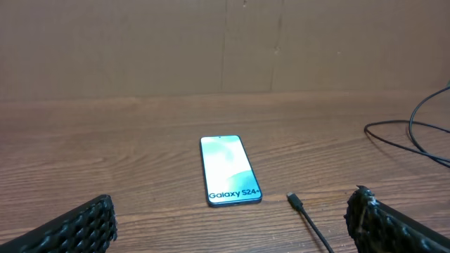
Ignore everything else; how wide is the phone at x=233, y=189?
About 7.3 cm across.
Please tell me the depth of the phone at x=233, y=189 as seen from the camera.
Close to 31.6 cm.
